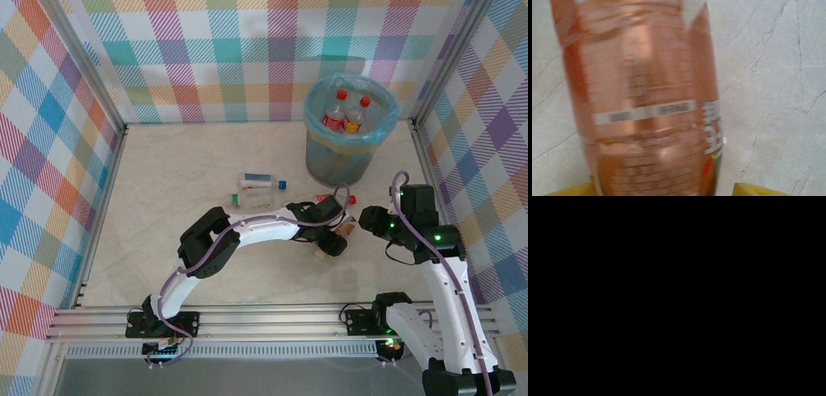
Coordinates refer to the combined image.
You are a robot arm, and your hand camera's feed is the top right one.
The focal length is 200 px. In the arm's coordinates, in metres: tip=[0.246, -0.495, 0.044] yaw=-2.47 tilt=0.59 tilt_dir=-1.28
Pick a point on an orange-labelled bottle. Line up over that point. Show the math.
Orange-labelled bottle: at (652, 113)
Spot straight below the gripper: (664, 193)
Error right in the picture ≈ -0.013 m
Error up in the picture ≈ 0.033 m
Picture right, in the arm's axes = (cos(yaw), sin(yaw)) = (cos(-2.47), sin(-2.47)) = (-0.783, -0.622)
Picture up, in the arm's axes = (-sin(yaw), cos(yaw)) = (0.622, -0.783)
Move = error right * picture right + error up * picture up = -0.013 * (-0.783, -0.622) + 0.033 * (0.622, -0.783) = (0.031, -0.018) m
Goal = tip + move = (0.246, -0.495) + (0.031, -0.018) = (0.277, -0.513) m
Length of the move = sqrt(0.031^2 + (-0.018)^2) = 0.036 m
Lined up before the move (within 0.02 m)? 0.036 >= 0.02, so no
